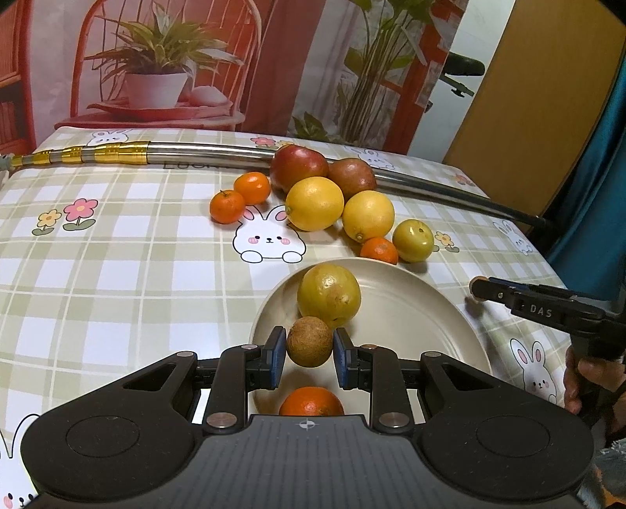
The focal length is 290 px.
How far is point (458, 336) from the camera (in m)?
0.235
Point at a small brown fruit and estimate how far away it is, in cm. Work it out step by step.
Location: (309, 340)
Edges: (309, 316), (309, 367)
Size in the image = 367 - 316 = 51 px
Real size: about 2.6 cm
Distance = focal length * real size / size in the image = 290 * 2.6 / 51 = 14.8 cm
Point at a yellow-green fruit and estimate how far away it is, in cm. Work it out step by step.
Location: (329, 290)
Edges: (301, 282), (359, 307)
Size in the image = sqrt((359 - 301)^2 + (307 - 282)^2) = 63 px
Real size: about 4.5 cm
Distance = focal length * real size / size in the image = 290 * 4.5 / 63 = 20.7 cm
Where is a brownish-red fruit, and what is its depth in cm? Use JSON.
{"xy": [294, 163], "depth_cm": 30.6}
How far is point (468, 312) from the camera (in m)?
0.286
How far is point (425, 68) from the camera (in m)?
0.624
